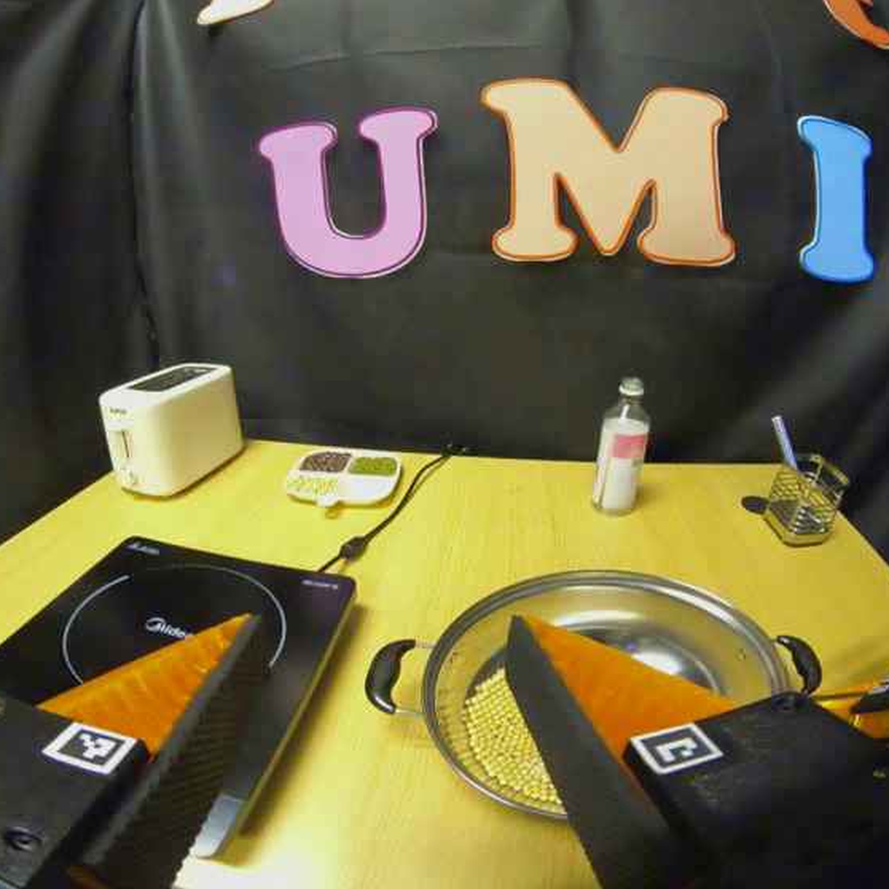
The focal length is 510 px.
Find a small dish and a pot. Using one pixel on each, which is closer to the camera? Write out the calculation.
Small dish: at (343, 473), depth ≈ 72.5 cm
Pot: at (669, 623), depth ≈ 34.3 cm
Comparison: 34.3 < 72.5
Closer: pot
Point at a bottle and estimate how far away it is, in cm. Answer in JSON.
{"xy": [623, 443], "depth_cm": 58.1}
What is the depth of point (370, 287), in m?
0.79
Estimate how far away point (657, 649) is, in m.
0.33
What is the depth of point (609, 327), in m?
0.69
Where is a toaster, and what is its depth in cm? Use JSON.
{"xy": [168, 426], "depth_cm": 65.9}
